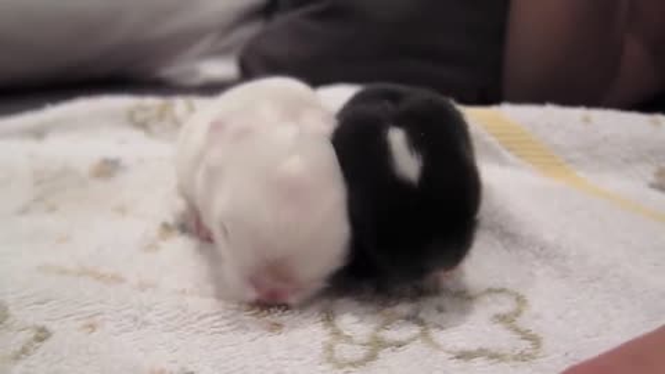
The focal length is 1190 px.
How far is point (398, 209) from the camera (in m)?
0.36
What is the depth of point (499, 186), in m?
0.44
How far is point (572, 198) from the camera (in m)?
0.43
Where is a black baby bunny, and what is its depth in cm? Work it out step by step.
Location: (406, 184)
Edge pixels: (399, 86), (413, 283)
Span in the image = sqrt((413 - 399)^2 + (283 - 86)^2) = 197 px
Real span ≈ 6.0 cm
Distance from the camera = focal length * real span / span in the image = 1190 * 6.0 / 197 = 36.2 cm
